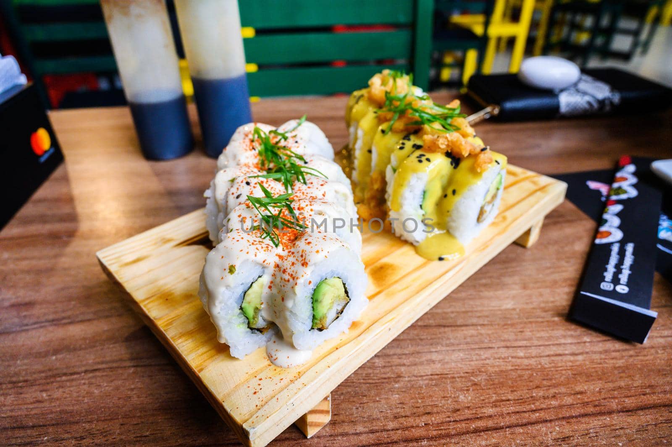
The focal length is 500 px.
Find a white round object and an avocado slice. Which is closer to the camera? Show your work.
White round object: at (549, 72), depth ≈ 46.0 cm
Avocado slice: at (328, 302), depth ≈ 20.7 cm
Compare the depths: 20.7 < 46.0
Closer: avocado slice
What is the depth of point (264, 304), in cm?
21.2
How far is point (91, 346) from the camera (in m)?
0.252
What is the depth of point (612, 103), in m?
0.474
